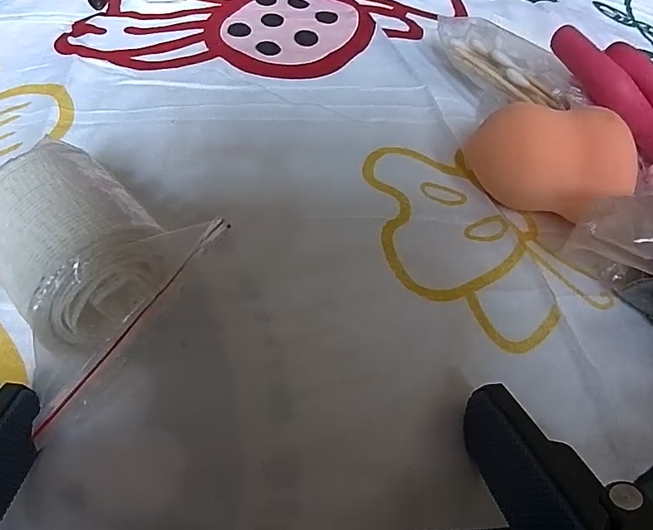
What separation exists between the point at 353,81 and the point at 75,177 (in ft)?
0.400

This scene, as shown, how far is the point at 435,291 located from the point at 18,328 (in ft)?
0.368

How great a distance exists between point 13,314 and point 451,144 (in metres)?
0.151

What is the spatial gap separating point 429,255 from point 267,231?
0.047 meters

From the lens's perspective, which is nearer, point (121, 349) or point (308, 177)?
point (121, 349)

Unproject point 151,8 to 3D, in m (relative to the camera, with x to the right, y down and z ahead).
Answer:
(-0.082, -0.125, 0.215)

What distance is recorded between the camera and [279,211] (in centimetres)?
14.9

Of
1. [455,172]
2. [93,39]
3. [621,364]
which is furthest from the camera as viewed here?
[93,39]

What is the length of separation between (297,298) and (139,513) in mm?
66

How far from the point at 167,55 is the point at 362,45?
0.084m

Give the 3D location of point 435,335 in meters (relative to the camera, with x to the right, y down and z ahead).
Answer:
(0.029, 0.018, 0.132)

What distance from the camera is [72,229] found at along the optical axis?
94 mm

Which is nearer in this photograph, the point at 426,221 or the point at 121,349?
the point at 121,349

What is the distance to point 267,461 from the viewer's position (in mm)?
107

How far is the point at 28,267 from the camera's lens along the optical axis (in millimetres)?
92

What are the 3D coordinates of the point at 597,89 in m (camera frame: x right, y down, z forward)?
(0.101, -0.062, 0.161)

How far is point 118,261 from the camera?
93 mm

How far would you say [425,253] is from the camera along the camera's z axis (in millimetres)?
147

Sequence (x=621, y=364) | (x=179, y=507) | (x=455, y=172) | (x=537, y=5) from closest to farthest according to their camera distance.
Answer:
(x=179, y=507)
(x=621, y=364)
(x=455, y=172)
(x=537, y=5)

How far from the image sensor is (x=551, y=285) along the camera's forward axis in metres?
0.146

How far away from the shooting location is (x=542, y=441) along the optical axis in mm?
89

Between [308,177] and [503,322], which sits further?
[308,177]

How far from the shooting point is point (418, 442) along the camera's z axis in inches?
4.50
